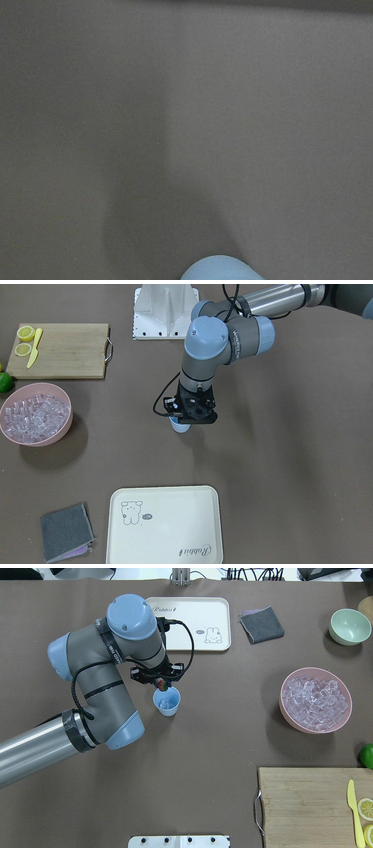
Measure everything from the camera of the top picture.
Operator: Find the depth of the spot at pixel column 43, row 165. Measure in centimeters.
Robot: 27 centimeters
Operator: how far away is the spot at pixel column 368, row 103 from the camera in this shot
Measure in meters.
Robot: 0.27 meters
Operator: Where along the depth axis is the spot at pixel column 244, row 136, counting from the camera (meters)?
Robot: 0.27 meters
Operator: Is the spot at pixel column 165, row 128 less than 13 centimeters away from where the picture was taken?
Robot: nope
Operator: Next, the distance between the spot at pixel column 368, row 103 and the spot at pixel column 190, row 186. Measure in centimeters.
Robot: 14 centimeters
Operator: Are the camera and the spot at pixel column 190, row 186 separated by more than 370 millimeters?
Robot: nope
